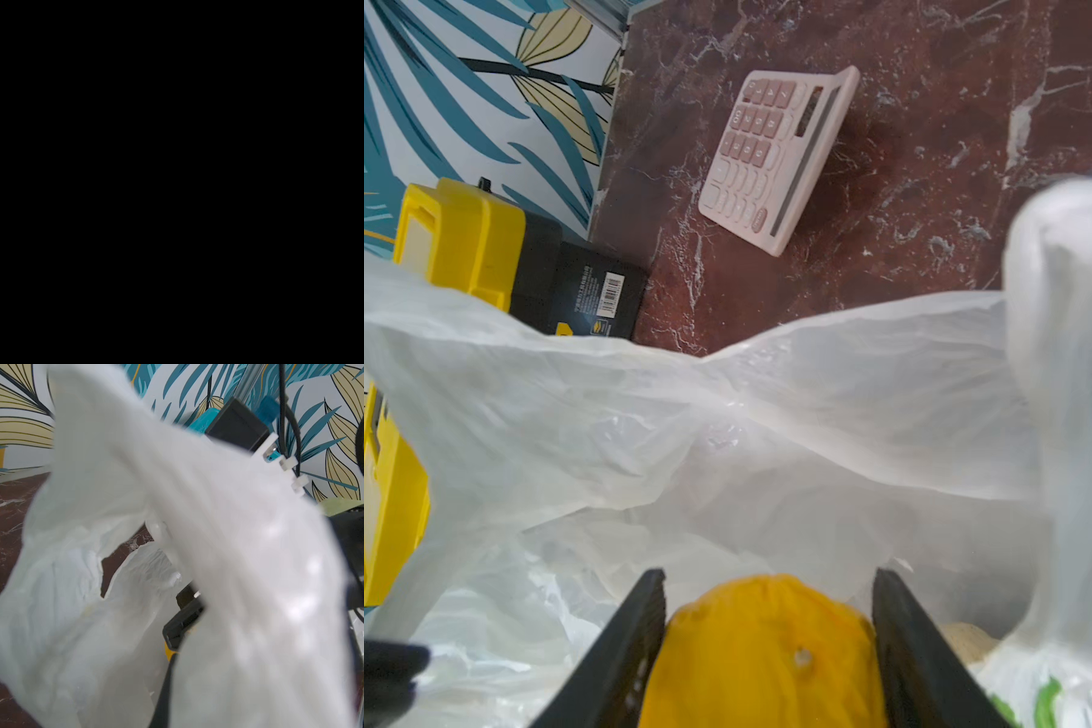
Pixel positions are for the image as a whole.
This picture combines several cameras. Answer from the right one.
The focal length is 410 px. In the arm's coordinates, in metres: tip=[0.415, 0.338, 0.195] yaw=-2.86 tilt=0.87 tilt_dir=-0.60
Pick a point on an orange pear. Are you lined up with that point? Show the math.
Orange pear: at (763, 656)
Where the gripper would land if it went straight down: (770, 592)
Gap right in the image ≈ 0.008 m
Gap up in the image ≈ -0.006 m
Image right, in the arm's axes = (cos(yaw), sin(yaw)) = (cos(-2.86), sin(-2.86)) = (-0.961, -0.278)
Image up, in the arm's axes = (-sin(yaw), cos(yaw)) = (0.278, -0.961)
Move = gap right × image right + gap up × image up = 0.008 × (-0.961, -0.278) + (-0.006) × (0.278, -0.961) = (-0.009, 0.004) m
Goal = tip + move = (0.415, 0.338) + (-0.009, 0.004) = (0.406, 0.342) m
Distance to move = √((-0.009)² + 0.004²) = 0.010 m
Lined up (within 0.02 m)? 0.010 < 0.02, so yes
